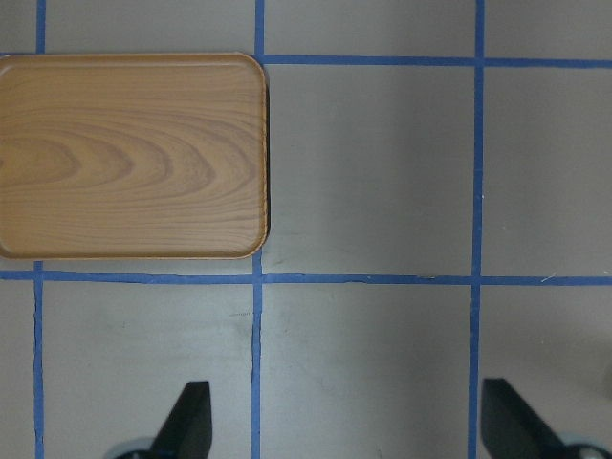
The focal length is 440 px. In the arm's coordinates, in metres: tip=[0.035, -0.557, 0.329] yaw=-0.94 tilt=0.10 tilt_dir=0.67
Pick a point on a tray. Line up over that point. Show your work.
Tray: at (132, 153)
Spot straight below the gripper: (321, 279)
Gap right in the image ≈ -0.208 m
Gap up in the image ≈ 0.143 m
Image right, in the arm's axes = (cos(yaw), sin(yaw)) = (cos(-0.94), sin(-0.94)) = (0.590, -0.808)
Image up, in the arm's axes = (-sin(yaw), cos(yaw)) = (0.808, 0.590)
Move = gap right * image right + gap up * image up = -0.208 * (0.590, -0.808) + 0.143 * (0.808, 0.590) = (-0.007, 0.252) m
New position = tip + move = (0.035, -0.557) + (-0.007, 0.252) = (0.028, -0.305) m
Length of the move = sqrt((-0.007)^2 + 0.252^2) = 0.252 m
Lined up already (within 0.02 m)? 0.252 >= 0.02, so no
